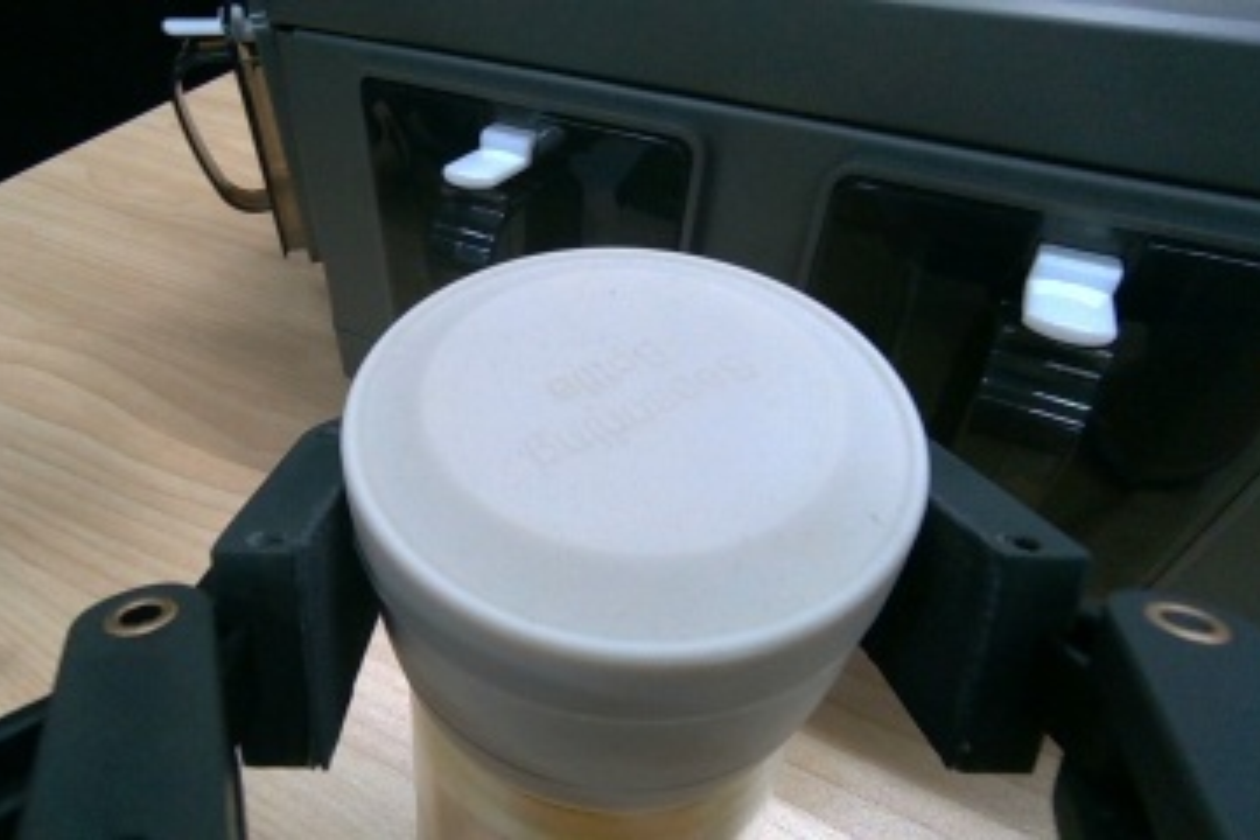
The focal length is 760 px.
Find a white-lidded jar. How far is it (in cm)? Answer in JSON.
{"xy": [635, 439], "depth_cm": 7.0}
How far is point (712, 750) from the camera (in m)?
0.064
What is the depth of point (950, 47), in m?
0.116
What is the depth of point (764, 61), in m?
0.131
